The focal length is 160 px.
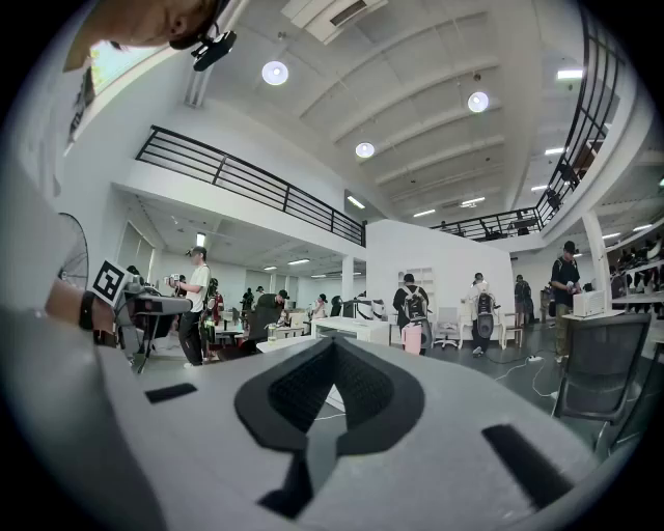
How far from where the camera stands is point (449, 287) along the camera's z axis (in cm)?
325.4

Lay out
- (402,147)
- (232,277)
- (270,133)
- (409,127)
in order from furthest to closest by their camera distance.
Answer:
(232,277) → (402,147) → (409,127) → (270,133)

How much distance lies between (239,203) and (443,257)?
474.5 centimetres

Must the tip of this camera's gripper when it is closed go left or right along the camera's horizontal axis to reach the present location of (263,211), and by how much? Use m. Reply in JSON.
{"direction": "left", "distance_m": 1.353}

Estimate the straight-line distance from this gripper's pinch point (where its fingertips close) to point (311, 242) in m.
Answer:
3.59

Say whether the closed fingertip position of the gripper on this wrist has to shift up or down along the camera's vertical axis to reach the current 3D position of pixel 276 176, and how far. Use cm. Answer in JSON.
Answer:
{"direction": "up", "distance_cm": 199.7}

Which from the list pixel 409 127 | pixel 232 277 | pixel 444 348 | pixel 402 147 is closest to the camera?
pixel 444 348

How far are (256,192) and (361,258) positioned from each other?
11.671ft

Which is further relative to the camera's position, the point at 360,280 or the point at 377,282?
the point at 360,280

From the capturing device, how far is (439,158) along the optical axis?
14.807 ft

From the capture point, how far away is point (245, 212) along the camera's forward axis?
2.58 meters

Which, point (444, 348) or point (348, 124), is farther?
point (348, 124)

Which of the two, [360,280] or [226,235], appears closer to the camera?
[226,235]

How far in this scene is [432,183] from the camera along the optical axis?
5.91 meters

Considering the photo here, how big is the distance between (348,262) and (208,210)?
360.8 centimetres

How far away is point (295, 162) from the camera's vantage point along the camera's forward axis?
3.87 metres

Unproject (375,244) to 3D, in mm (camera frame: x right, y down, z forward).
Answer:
(1412, -520, 5067)

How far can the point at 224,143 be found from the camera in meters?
2.51

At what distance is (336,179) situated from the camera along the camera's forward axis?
16.482ft

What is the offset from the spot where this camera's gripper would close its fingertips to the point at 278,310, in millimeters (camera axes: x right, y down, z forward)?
(-641, 557, 1654)

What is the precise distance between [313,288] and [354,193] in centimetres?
525.6

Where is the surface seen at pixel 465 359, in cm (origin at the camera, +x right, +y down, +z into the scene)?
(231.5, 174.1, 194.6)

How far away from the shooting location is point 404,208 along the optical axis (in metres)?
8.16

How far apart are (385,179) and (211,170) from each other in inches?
247.75

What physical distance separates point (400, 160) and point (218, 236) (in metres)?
6.93

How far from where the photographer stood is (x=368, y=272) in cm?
500.8

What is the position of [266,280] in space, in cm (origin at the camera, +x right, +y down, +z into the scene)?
(-328.2, 102.5, 729.9)
